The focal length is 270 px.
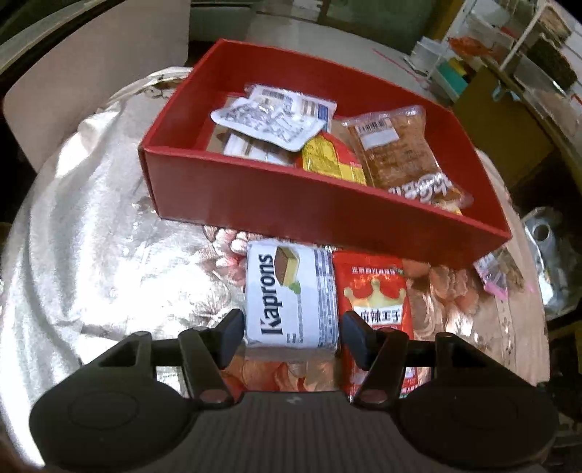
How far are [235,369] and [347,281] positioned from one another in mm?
98

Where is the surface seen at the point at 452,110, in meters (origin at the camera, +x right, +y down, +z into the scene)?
(0.587, -0.526, 0.774)

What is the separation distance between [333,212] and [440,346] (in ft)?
0.362

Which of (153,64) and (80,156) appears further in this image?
(153,64)

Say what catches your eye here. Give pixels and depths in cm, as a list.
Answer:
- red box (327, 215): 17.4 cm
- red crown packet (375, 291): 19.2 cm

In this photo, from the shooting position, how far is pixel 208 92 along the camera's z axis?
0.709 ft

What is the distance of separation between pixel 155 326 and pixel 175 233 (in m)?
0.069

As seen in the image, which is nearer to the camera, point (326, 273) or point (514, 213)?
point (326, 273)

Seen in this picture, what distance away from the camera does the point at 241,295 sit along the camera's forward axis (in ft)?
0.586

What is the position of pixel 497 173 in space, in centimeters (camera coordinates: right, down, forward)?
(37.1, -14.5, 37.5)

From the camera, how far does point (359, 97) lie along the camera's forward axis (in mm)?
268

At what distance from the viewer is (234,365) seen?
0.520 ft

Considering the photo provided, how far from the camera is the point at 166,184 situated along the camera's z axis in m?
0.151

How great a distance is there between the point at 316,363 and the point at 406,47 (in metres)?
2.058

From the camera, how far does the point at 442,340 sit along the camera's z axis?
0.084m

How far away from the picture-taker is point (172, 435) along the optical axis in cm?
4.3

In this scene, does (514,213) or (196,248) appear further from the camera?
(514,213)

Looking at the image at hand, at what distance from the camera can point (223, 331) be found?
110 millimetres
